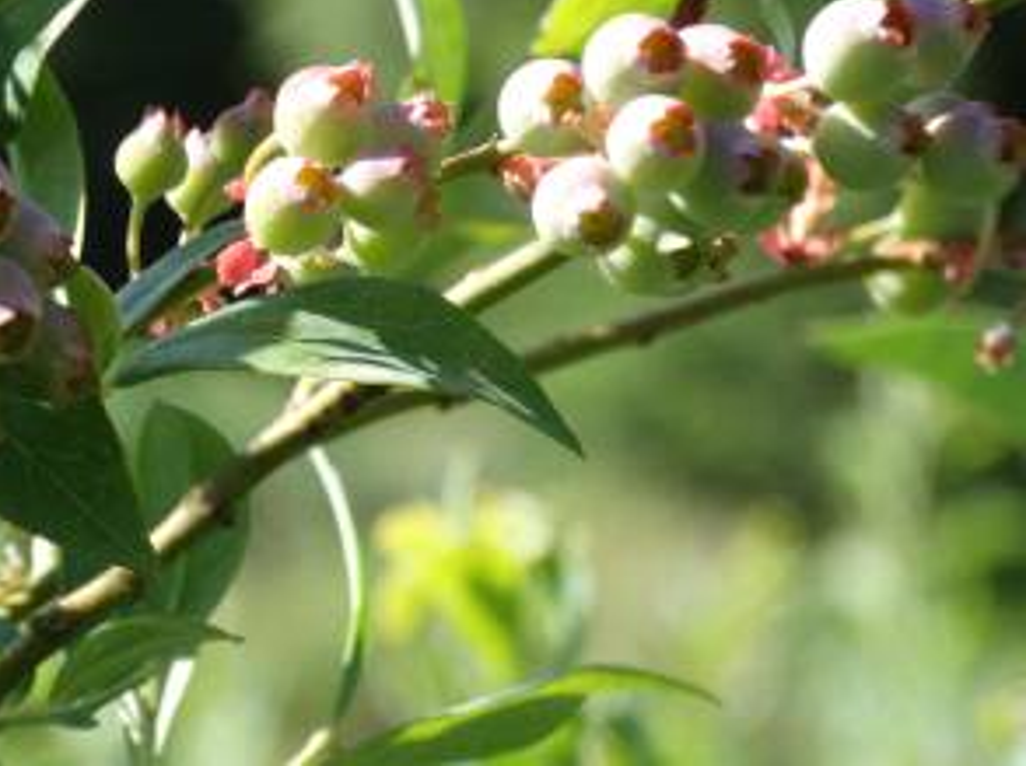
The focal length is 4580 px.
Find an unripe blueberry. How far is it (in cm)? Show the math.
Pixel: (863, 47)
Edges: (810, 75), (912, 22)
Apparent size = √((912 − 810)² + (75 − 22)²) = 115 px
True size ≈ 1.1 cm
Depth = focal length × true size / apparent size = 4580 × 1.1 / 115 = 43.8 cm
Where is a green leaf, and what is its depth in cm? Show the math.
Pixel: (355, 348)
Edges: (124, 358), (523, 365)
Apparent size = √((523 − 124)² + (365 − 358)²) = 399 px
True size ≈ 3.9 cm
Depth = focal length × true size / apparent size = 4580 × 3.9 / 399 = 44.8 cm
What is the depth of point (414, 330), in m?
0.452
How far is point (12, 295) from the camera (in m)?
0.423
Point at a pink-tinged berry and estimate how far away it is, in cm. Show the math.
Pixel: (327, 113)
Edges: (285, 148), (372, 68)
Apparent size = √((372 − 285)² + (148 − 68)²) = 118 px
True size ≈ 1.2 cm
Depth = focal length × true size / apparent size = 4580 × 1.2 / 118 = 46.6 cm
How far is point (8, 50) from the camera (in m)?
0.473
